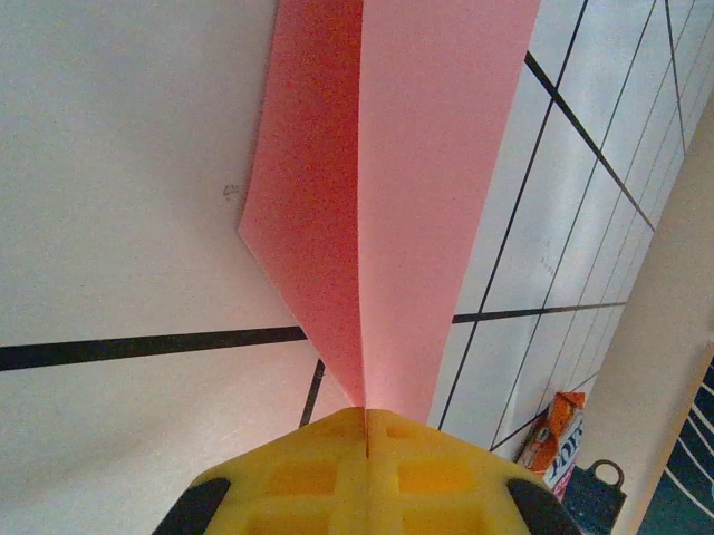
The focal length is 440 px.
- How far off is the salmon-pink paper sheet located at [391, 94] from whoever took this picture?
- About 10.2 cm
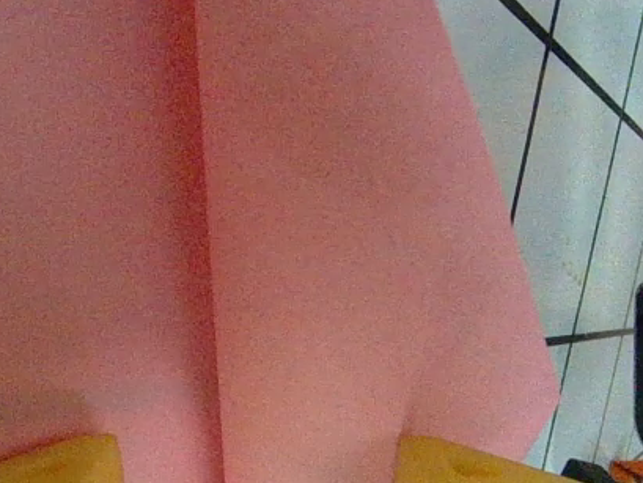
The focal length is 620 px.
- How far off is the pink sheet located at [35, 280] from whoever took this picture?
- About 8.2 cm
